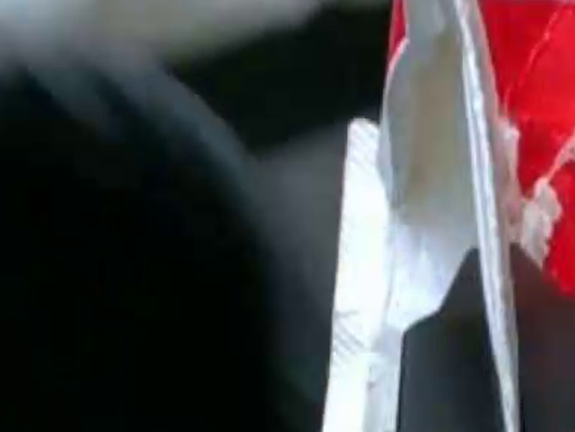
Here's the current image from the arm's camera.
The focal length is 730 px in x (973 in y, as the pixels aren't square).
distance from the surface at (x=321, y=45) to the surface at (x=241, y=65) is roughly 99 mm
distance from the surface at (x=337, y=86) to the surface at (x=274, y=156) is roughly 99 mm
distance from the surface at (x=252, y=21) to the surface at (x=260, y=59) is roughly 36 mm
Relative to the camera, the surface at (x=260, y=59) sits at a depth of 775 mm.
By my estimate, the surface at (x=241, y=65) is 764 mm from the camera.
